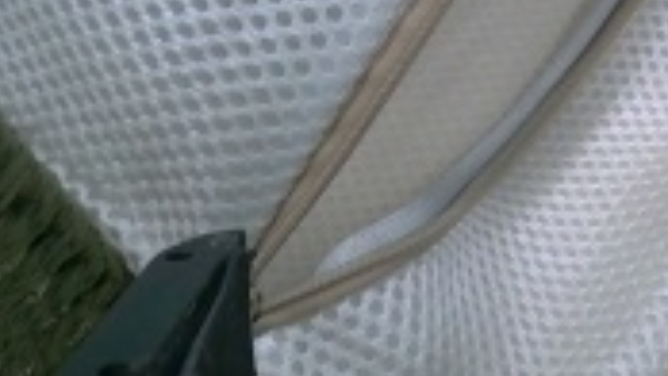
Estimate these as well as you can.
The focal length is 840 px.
- foreground pick, the spot at (589, 186) vs the spot at (86, 101): the spot at (86, 101)
- the spot at (662, 55) depth from viewpoint: 0.198 m
- the spot at (259, 262) depth (from camera): 0.145 m
- less depth (the spot at (504, 347) vs the spot at (531, 124)): the spot at (504, 347)
